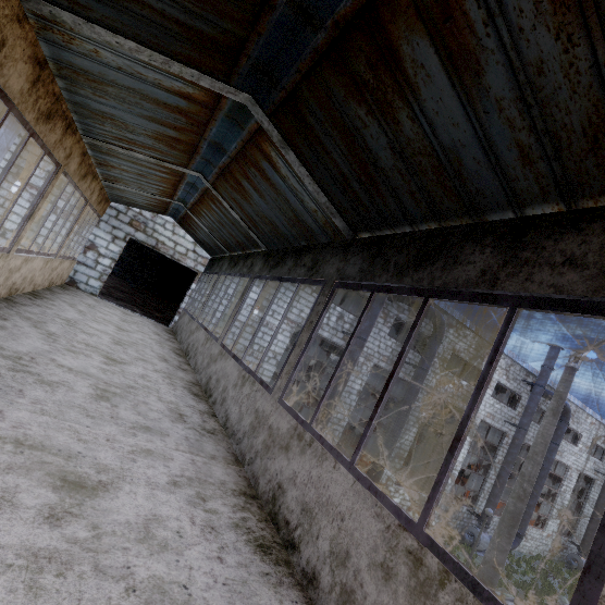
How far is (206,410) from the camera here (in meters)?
5.19

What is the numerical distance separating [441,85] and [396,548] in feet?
8.88

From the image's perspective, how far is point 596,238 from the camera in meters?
1.81

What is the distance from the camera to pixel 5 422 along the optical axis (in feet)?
8.78

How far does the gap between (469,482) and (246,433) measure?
27653 mm

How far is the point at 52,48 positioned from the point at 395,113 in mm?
3302

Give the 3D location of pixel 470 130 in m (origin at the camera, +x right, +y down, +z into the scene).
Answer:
(1.03, -1.05, 2.13)

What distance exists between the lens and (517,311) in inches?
79.3

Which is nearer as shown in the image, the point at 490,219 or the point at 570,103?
the point at 570,103

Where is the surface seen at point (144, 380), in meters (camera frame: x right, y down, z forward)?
(-2.35, 1.17, 5.25)

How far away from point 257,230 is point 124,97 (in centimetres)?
291

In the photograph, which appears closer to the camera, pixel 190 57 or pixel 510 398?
pixel 190 57

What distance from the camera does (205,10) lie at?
8.38 ft

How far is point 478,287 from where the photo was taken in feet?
7.58

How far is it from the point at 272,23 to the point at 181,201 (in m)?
7.35

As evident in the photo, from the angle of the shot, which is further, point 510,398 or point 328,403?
point 510,398

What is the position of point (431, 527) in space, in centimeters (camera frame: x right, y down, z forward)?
(737, 1284, 1903)

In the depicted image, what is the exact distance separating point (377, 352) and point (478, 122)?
14867mm

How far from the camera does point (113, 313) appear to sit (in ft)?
32.4

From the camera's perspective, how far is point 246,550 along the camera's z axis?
8.03 feet

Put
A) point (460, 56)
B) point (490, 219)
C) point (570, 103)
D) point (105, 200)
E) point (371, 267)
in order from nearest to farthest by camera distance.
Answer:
point (570, 103)
point (460, 56)
point (490, 219)
point (371, 267)
point (105, 200)

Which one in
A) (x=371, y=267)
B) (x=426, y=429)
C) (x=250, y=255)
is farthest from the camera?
(x=426, y=429)

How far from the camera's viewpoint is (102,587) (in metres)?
1.70
